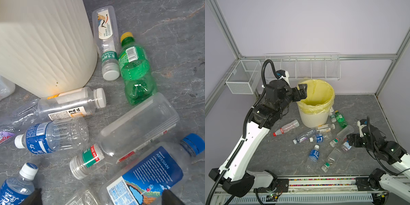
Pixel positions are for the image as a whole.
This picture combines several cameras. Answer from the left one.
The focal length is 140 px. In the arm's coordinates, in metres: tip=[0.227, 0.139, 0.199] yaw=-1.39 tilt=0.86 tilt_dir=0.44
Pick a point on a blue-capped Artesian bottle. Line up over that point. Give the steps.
Blue-capped Artesian bottle: at (147, 181)
Spot straight below the gripper: (123, 184)
Error right in the image ≈ 0.034 m
Error up in the image ≈ 0.005 m
Image right, in the arm's axes = (cos(yaw), sin(yaw)) = (cos(-1.39), sin(-1.39)) = (0.180, -0.984)
Image up, in the arm's axes = (-sin(yaw), cos(yaw)) = (0.984, 0.180)
Move = error right × image right + error up × image up = 0.034 × (0.180, -0.984) + 0.005 × (0.984, 0.180) = (0.011, -0.033) m
Goal = tip + move = (0.227, 0.139) + (0.011, -0.033) = (0.238, 0.106) m
Length of the move = √(0.011² + (-0.033)²) = 0.035 m
Lined up to begin with (within 0.02 m)? 0.035 ≥ 0.02, so no
